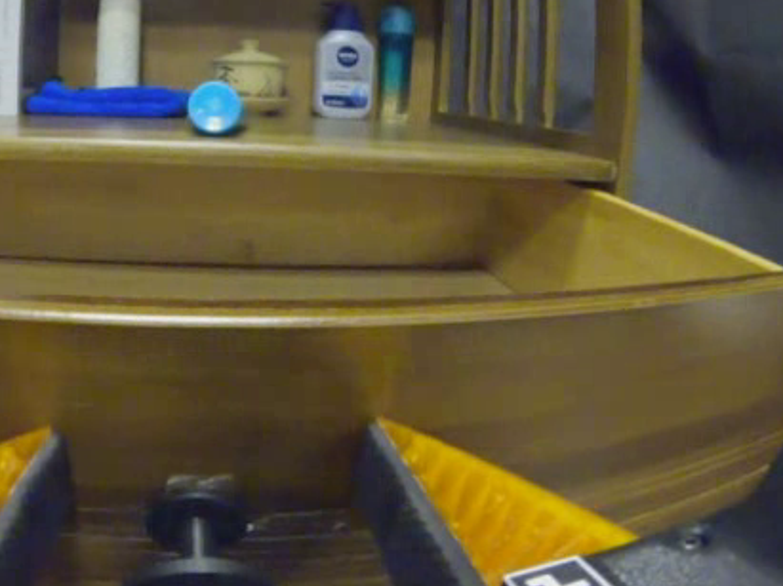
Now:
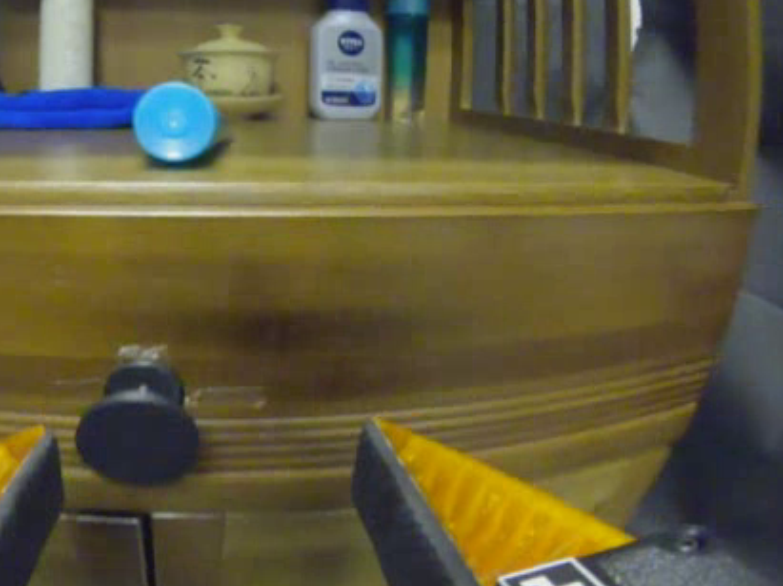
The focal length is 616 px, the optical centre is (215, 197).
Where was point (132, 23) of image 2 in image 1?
[171, 36]
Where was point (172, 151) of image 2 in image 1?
[211, 126]
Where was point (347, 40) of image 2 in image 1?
[345, 55]
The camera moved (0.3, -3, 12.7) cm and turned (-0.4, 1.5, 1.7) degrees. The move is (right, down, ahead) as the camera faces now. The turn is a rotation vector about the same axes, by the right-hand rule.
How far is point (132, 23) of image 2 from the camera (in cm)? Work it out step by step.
Same point in image 1: (171, 36)
Lens distortion: too large to triangulate
Estimated depth ≈ 53.5 cm
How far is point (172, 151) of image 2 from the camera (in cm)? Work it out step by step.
Same point in image 1: (211, 126)
Lens distortion: too large to triangulate
Estimated depth ≈ 22.5 cm
